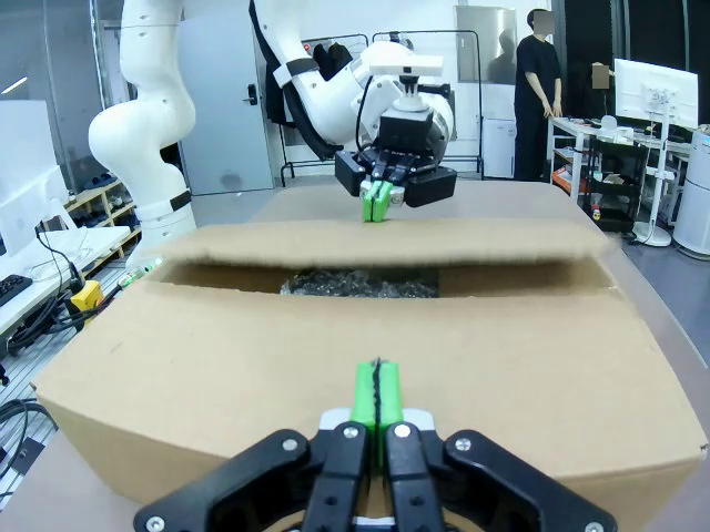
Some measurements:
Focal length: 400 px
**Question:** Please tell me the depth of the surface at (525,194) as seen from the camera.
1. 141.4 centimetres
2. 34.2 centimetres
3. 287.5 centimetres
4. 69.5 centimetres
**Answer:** 4

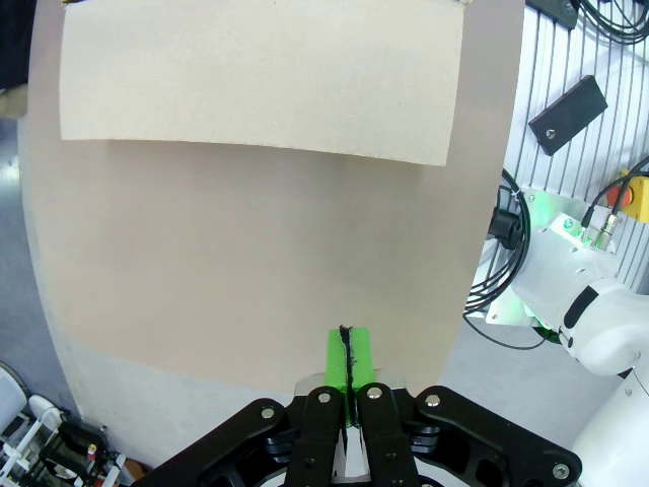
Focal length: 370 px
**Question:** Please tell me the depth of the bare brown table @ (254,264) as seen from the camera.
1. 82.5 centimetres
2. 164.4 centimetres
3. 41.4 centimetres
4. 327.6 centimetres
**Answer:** 3

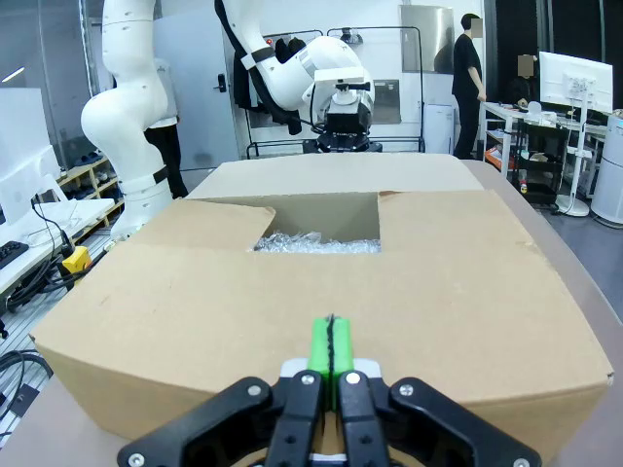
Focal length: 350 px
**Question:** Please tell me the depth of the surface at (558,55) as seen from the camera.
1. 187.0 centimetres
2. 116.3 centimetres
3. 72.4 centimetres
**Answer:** 1

